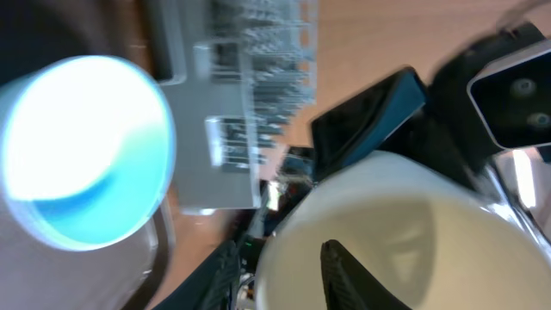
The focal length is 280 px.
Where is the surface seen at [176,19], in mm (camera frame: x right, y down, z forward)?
(-90, -122, 248)

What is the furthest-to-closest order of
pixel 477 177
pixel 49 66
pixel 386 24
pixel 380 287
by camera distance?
pixel 386 24
pixel 49 66
pixel 477 177
pixel 380 287

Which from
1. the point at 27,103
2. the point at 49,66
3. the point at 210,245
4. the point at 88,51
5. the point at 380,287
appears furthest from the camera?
the point at 210,245

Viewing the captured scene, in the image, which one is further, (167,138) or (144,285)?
(144,285)

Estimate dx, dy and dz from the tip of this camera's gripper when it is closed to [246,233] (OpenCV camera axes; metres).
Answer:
(-0.055, 0.107, 0.407)

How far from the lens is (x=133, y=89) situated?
204 millimetres

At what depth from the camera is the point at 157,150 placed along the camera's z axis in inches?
9.02

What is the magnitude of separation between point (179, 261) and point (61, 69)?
27.3 centimetres

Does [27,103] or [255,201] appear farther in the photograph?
[255,201]

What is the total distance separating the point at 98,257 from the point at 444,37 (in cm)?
91.7

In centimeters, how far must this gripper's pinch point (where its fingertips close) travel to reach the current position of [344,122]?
8.1

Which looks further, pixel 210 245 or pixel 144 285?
pixel 210 245

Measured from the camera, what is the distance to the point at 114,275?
0.247 meters

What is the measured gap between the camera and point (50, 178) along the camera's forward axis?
18.3 centimetres

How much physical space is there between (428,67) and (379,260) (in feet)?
2.809

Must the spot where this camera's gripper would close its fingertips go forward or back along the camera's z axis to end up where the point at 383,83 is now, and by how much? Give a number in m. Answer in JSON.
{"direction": "forward", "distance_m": 0.040}

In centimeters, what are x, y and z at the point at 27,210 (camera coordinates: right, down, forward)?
(-11.8, 2.6, 13.0)

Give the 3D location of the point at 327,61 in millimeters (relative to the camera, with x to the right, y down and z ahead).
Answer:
(152, -287, 852)

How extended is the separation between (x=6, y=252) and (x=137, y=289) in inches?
5.32

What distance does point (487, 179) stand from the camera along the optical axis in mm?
153

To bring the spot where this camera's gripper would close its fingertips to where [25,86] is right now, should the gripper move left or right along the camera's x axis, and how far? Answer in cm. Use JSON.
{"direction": "left", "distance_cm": 11.8}

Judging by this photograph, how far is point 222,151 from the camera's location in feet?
0.994

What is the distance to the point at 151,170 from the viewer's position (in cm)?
22.7

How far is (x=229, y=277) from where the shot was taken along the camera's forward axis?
8.2cm

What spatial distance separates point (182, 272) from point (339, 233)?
1.023 ft

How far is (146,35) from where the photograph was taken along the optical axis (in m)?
0.263

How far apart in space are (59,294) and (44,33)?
17.9 cm
